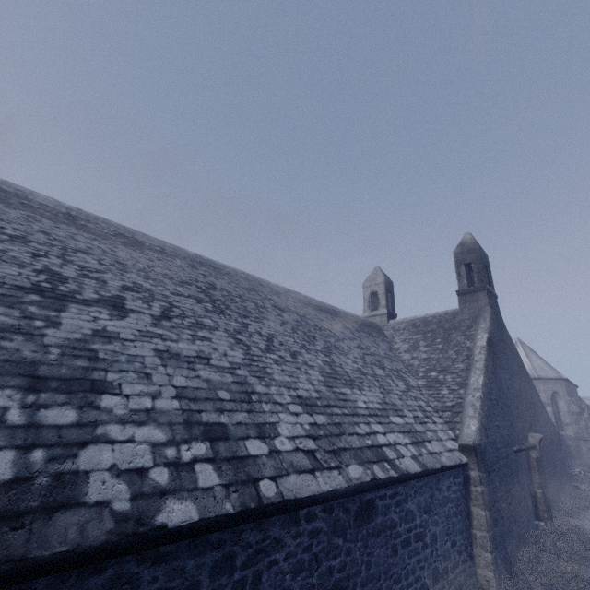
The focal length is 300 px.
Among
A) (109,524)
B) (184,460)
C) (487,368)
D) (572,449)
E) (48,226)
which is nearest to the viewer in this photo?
(109,524)

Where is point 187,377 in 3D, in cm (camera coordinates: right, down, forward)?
(-172, 132, 471)

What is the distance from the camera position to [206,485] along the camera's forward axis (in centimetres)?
331

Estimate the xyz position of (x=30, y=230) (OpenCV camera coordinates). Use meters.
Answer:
(-5.81, -1.41, 6.49)

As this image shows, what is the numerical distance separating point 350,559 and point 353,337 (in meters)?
8.33

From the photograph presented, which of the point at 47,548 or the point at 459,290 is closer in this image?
the point at 47,548

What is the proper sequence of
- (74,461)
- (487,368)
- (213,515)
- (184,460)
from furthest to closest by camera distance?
1. (487,368)
2. (184,460)
3. (213,515)
4. (74,461)

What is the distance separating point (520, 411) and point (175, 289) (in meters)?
15.0

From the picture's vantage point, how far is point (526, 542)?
944 centimetres

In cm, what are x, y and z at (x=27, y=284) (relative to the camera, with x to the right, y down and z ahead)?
(-431, -17, 474)

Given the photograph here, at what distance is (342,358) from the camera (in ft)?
30.9

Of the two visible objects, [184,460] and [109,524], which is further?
[184,460]

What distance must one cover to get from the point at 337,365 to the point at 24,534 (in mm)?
7243

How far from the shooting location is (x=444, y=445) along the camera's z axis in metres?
7.75

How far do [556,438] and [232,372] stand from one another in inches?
755

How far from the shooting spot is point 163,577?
9.18ft

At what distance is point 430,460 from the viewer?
6586 mm

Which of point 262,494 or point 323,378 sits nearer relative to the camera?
point 262,494

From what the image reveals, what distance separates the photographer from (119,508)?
105 inches

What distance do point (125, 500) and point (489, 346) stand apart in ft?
41.6

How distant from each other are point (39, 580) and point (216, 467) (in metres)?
1.65

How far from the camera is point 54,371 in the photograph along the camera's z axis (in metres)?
3.55

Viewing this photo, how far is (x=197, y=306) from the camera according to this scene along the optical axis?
23.9 feet
